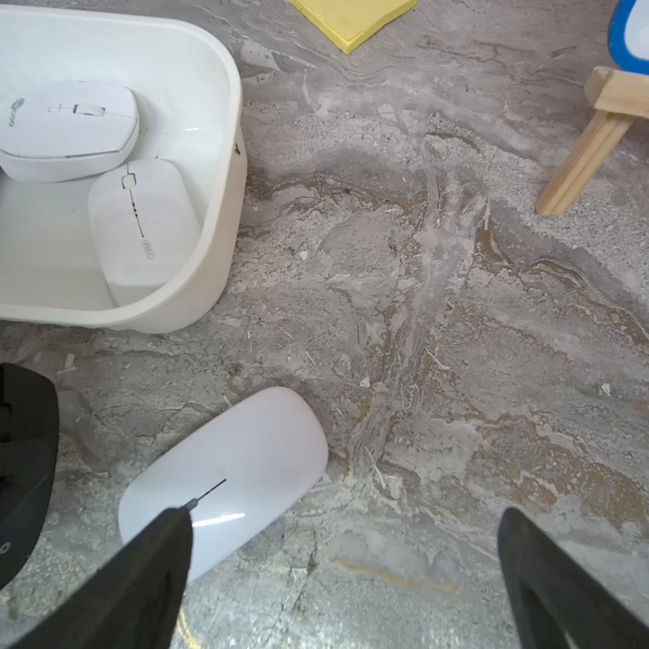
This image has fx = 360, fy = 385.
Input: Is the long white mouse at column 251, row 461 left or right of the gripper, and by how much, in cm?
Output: 4.9 centimeters left.
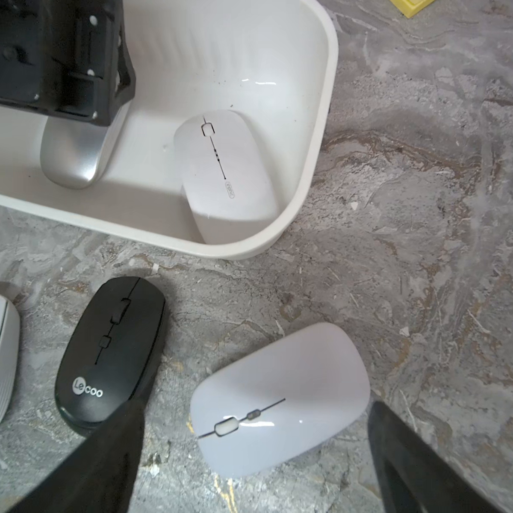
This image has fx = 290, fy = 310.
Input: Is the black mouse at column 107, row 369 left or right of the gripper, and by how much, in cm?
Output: 9.2 centimeters left.
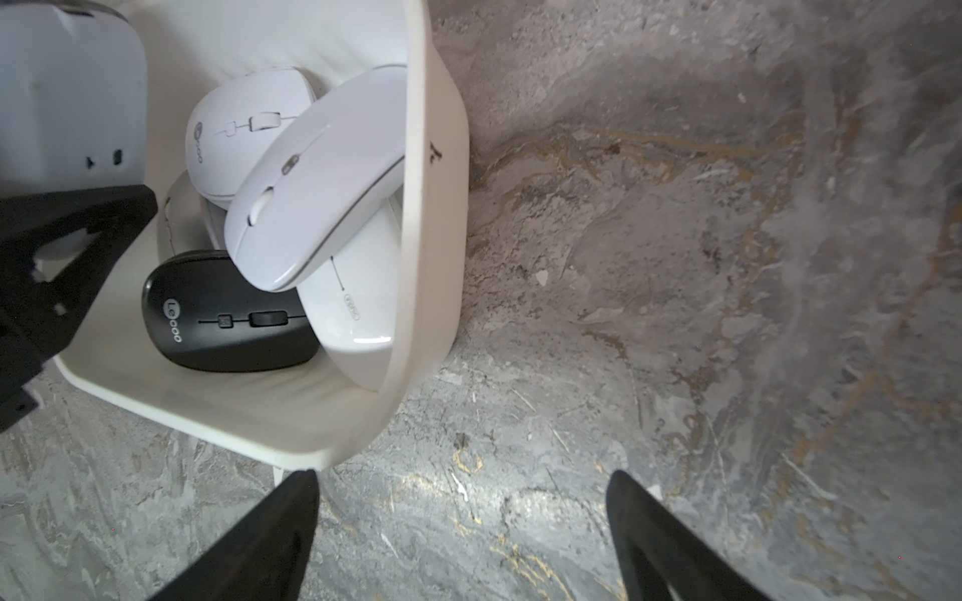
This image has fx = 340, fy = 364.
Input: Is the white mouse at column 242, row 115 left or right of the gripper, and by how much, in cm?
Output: 11.2 centimeters left.
